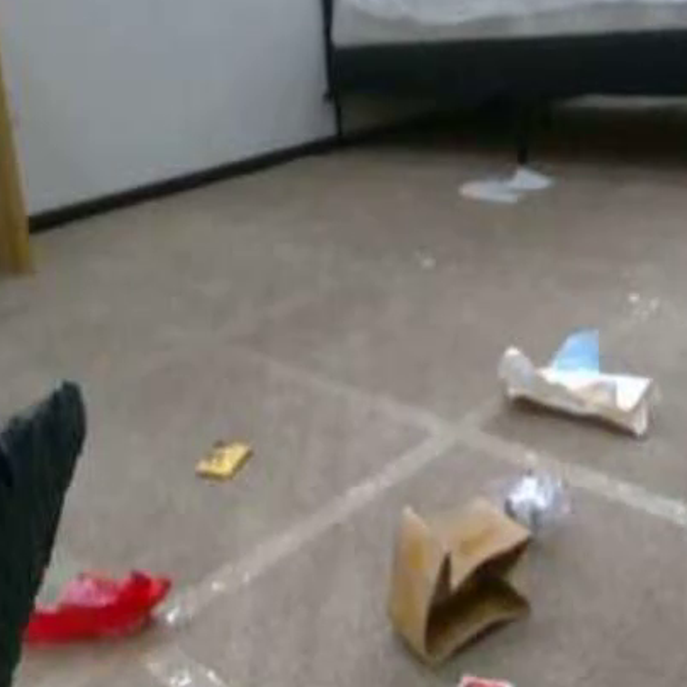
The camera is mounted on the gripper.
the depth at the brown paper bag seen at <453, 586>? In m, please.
0.822 meters
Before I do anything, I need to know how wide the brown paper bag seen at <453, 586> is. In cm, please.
13.3 centimeters
